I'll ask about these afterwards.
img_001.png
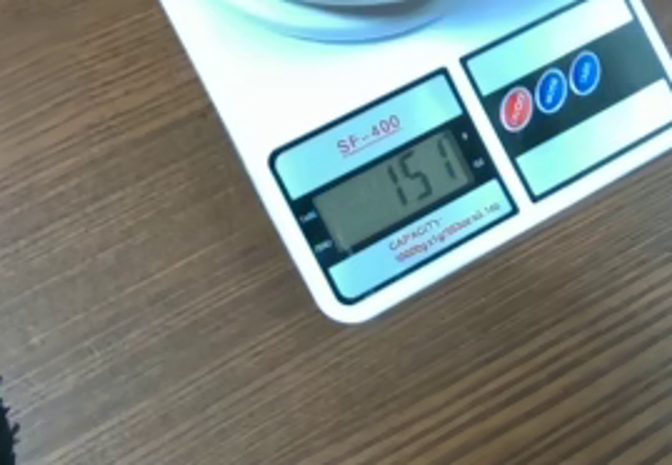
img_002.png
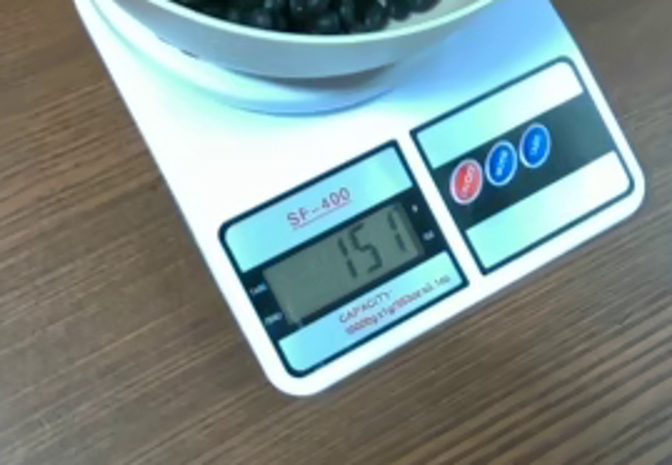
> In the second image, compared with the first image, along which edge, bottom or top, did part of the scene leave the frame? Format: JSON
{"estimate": "bottom"}
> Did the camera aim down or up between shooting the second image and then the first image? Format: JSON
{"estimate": "down"}
